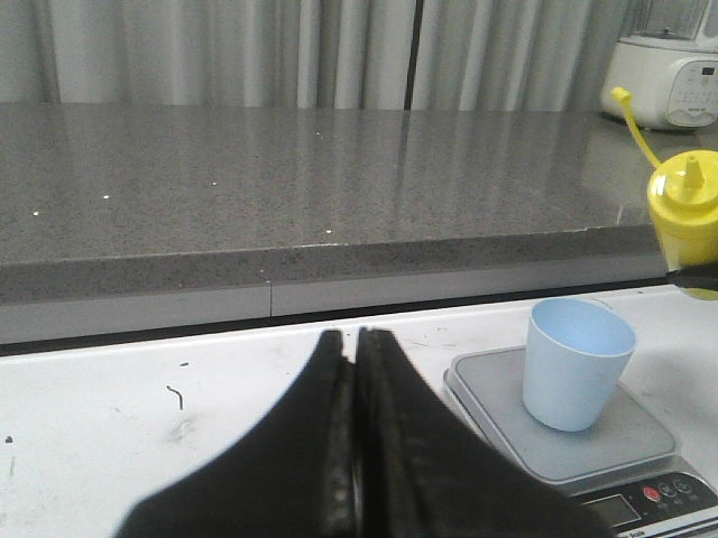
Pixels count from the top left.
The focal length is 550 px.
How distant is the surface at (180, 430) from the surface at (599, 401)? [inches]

My estimate is 13.0 in.

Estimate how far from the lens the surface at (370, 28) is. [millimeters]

About 1161 mm.

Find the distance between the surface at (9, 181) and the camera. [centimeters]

It's roughly 66.6 cm from the lens.

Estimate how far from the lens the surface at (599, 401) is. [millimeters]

It's about 411 mm away.

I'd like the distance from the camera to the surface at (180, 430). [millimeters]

454 mm, roughly.

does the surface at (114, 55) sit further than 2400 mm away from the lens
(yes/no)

No

